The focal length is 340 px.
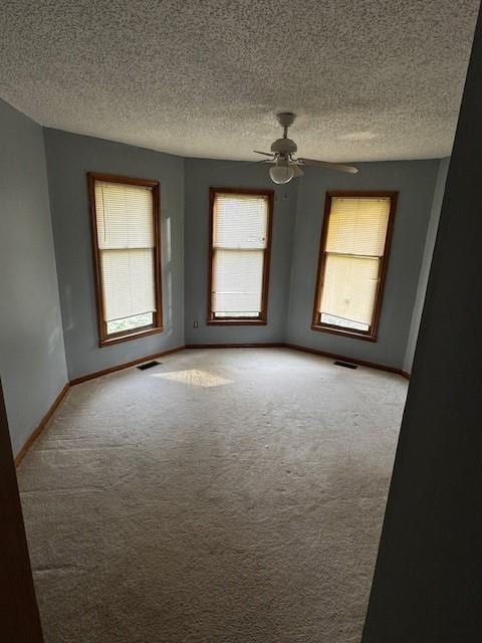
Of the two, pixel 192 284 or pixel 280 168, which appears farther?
pixel 192 284

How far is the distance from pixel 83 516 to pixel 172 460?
686 mm

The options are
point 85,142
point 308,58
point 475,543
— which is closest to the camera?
point 475,543

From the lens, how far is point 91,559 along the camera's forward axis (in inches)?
71.1

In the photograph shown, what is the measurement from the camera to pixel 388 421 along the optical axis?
128 inches

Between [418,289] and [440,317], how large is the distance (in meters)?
3.77

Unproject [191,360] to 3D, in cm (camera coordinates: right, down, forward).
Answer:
(-65, 51, 450)

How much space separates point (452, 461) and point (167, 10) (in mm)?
1755

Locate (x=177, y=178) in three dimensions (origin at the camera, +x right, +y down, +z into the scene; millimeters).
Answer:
(-782, -1756, 4195)

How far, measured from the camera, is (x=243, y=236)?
15.1ft

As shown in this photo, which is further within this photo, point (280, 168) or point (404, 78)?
point (280, 168)

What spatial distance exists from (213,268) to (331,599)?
3.70 metres

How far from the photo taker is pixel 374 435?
9.91 feet

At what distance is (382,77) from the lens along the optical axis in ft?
5.94

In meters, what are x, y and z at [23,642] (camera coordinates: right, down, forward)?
(-0.59, 0.87, 0.93)

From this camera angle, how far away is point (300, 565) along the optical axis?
71.8 inches

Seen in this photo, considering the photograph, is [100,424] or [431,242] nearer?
[100,424]

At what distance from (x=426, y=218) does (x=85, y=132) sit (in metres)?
3.66

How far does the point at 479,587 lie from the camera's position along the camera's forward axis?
566 mm

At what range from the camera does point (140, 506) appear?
215 cm

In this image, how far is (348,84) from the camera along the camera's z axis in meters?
1.92

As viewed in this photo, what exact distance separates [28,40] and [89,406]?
2749 millimetres

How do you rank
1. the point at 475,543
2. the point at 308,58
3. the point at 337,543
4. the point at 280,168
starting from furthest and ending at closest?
the point at 280,168 → the point at 337,543 → the point at 308,58 → the point at 475,543
